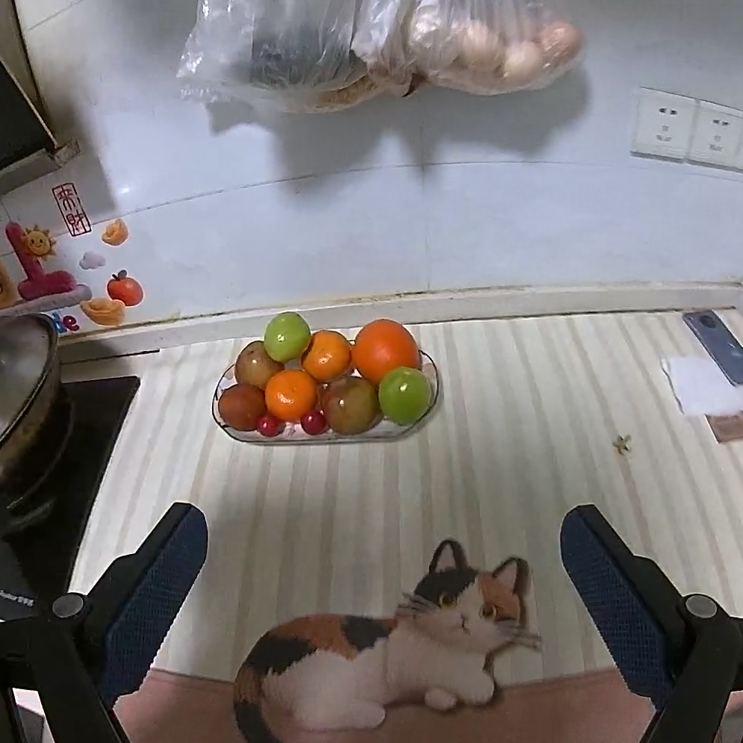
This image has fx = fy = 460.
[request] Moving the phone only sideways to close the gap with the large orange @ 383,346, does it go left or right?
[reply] left
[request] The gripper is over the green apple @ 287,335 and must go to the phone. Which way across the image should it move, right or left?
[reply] right
